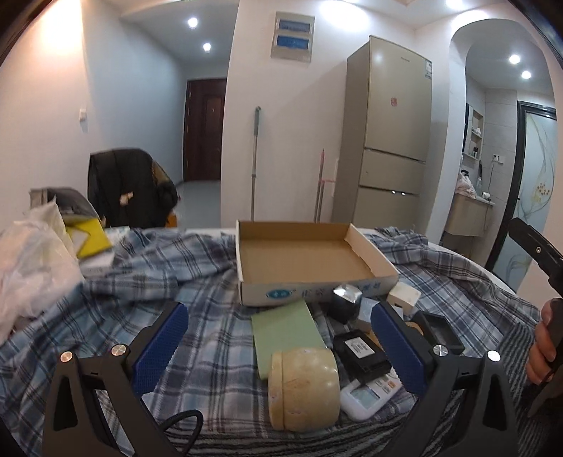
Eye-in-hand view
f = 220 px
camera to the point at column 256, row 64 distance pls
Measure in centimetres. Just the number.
136.0

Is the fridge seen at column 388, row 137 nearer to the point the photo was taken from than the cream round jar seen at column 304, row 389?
no

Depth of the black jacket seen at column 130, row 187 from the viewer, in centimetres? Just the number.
114.0

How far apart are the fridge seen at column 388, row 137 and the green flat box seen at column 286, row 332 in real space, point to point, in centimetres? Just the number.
137.4

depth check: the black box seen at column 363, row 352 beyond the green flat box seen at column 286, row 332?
no

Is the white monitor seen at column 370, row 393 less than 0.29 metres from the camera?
yes

